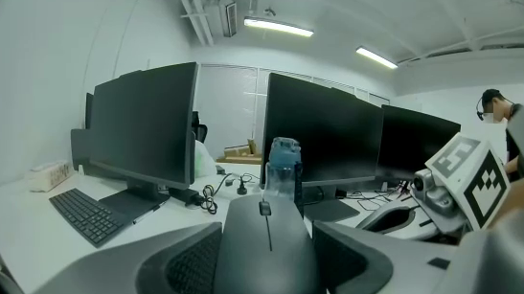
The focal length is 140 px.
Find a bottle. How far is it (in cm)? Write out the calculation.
Location: (284, 155)
Endpoints: (267, 165), (295, 170)
Size in the image = sqrt((295 - 267)^2 + (170 - 165)^2) = 28 px
Physical size ≈ 5.9 cm
Depth = focal length * physical size / size in the image = 140 * 5.9 / 28 = 29.5 cm
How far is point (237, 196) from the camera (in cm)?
52.4
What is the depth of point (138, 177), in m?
0.341
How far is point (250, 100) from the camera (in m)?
2.800
